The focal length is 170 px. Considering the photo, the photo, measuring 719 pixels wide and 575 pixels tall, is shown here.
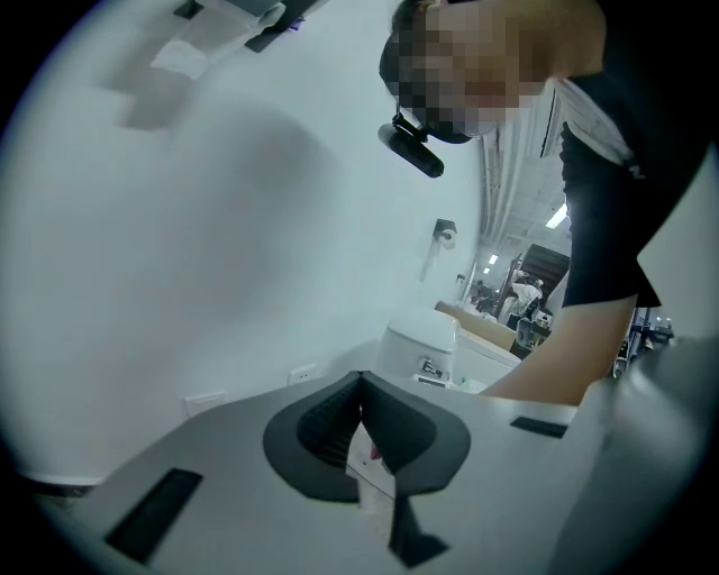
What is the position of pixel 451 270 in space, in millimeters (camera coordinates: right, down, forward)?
(960, -174, 1613)

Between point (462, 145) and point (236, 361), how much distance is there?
5.358 feet

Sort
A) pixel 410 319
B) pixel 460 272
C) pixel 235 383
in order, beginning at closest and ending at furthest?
pixel 235 383 → pixel 410 319 → pixel 460 272

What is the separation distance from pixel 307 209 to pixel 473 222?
2589 mm

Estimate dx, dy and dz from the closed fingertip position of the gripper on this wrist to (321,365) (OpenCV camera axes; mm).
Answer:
(-117, 189, 382)

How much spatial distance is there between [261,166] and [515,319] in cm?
477.3

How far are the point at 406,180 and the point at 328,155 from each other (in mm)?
338

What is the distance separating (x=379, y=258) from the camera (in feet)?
1.79

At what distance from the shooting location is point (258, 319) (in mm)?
298

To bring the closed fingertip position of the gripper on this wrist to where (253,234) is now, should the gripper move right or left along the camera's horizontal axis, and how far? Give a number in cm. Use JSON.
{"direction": "left", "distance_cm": 17.5}

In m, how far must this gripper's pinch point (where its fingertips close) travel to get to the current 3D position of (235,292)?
0.26

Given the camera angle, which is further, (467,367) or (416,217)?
(467,367)

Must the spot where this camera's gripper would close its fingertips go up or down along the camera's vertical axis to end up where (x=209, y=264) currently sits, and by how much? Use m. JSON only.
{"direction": "up", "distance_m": 0.087}

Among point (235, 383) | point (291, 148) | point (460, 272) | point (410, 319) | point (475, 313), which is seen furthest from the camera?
point (460, 272)

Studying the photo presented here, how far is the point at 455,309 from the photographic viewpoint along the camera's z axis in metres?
1.51

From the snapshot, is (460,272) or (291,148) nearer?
(291,148)

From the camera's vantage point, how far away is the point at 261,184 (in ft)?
0.73

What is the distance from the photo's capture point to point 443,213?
36.03 inches

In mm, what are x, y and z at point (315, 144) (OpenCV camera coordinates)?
(-78, -266, 257)

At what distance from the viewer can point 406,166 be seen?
490 mm

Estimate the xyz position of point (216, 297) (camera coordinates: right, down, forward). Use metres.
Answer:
(-0.224, 0.016, 0.226)

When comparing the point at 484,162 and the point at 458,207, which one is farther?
the point at 484,162

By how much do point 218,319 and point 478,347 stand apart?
1387mm

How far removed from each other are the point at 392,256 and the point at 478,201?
7.769 feet

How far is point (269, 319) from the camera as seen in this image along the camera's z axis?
1.035 ft

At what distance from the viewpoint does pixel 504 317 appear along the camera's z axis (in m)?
3.74

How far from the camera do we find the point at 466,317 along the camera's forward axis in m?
1.43
